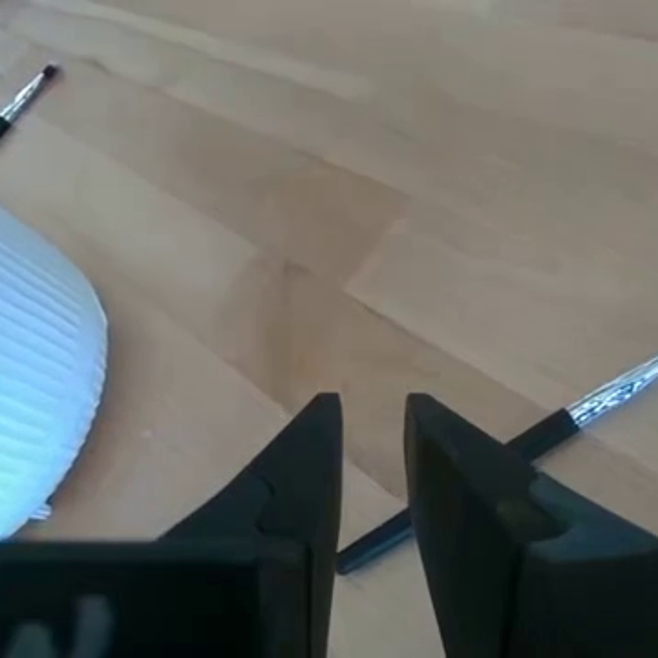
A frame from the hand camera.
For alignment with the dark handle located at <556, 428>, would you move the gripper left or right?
Right

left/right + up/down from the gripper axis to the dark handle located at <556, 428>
Right by 6.3 cm and down by 3.5 cm

